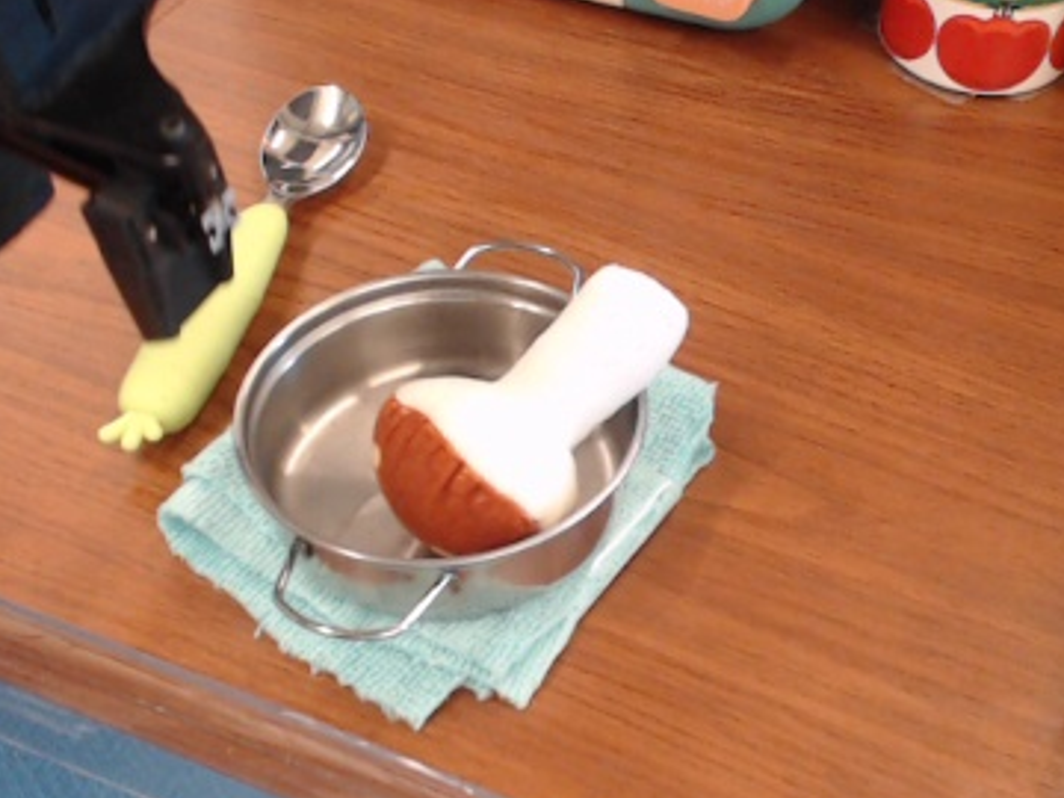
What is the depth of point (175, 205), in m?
0.378
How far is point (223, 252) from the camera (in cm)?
41.6
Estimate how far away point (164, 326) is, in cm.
40.8
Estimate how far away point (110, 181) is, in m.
0.384
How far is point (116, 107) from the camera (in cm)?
37.1
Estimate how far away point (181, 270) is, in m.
0.410
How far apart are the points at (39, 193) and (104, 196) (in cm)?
7.9
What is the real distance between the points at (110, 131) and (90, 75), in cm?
1.8
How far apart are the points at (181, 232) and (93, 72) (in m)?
0.038
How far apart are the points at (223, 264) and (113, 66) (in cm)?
5.8
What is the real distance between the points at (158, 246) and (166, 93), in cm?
3.3
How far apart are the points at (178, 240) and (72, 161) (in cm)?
2.8
